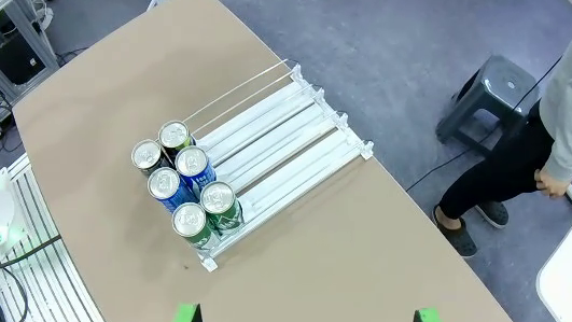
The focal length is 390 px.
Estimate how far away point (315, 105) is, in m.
0.767
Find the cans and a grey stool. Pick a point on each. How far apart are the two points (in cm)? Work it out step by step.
Cans: at (185, 193), depth ~ 60.3 cm
Grey stool: at (496, 96), depth ~ 136.1 cm
Gap in the image plane ~ 104.6 cm
Depth gap = 136.1 - 60.3 = 75.8 cm
Straight-line distance = sqrt(gap in the image plane**2 + depth gap**2) = sqrt(104.6**2 + 75.8**2) = 129.2 cm
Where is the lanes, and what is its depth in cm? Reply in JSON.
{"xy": [281, 134], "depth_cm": 74.7}
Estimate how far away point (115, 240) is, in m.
0.682
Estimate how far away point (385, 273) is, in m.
0.676
